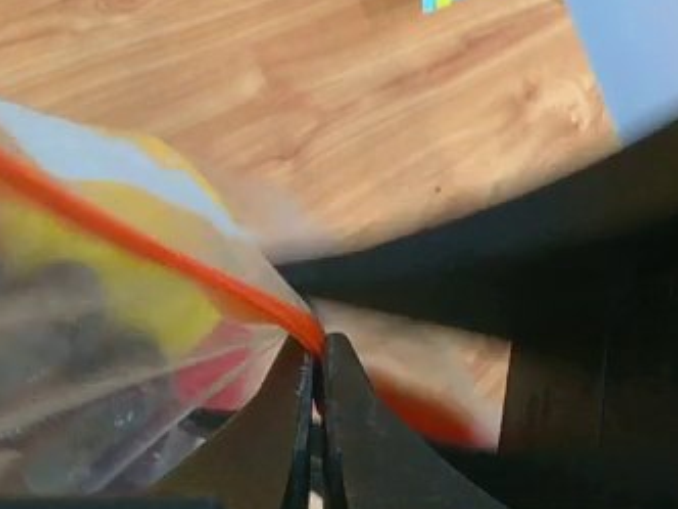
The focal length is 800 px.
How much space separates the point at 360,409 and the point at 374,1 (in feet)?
1.501

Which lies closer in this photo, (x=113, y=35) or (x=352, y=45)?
(x=113, y=35)

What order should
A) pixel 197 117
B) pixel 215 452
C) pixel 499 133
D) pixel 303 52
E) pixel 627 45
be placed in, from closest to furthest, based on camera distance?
pixel 215 452 → pixel 197 117 → pixel 303 52 → pixel 499 133 → pixel 627 45

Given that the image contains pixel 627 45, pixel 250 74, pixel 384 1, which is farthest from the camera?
pixel 627 45

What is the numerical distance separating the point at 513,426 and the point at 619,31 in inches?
24.65

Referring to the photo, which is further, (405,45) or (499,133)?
(499,133)

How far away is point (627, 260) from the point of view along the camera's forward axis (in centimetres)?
14.9

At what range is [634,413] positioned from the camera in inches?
5.79

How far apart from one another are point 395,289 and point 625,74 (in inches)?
25.50

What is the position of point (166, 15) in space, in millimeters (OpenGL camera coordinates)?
(-91, 125, -413)

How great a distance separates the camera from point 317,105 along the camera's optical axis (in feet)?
1.558

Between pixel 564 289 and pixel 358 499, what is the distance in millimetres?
102

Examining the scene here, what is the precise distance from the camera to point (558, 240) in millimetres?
149

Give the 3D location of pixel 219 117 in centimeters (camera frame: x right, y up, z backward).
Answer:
(-6.4, 7.4, -42.7)

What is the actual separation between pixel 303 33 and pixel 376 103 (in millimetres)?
66

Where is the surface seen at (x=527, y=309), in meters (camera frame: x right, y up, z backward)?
(0.042, -0.012, -0.178)

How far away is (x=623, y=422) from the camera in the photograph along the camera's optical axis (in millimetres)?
150

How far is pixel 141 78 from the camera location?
39.9 cm

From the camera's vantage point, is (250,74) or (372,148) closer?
(250,74)

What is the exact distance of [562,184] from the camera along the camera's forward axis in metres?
0.154

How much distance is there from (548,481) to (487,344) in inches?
2.91

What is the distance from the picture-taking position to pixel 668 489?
0.114 metres

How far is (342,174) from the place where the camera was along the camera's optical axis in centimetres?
48.0
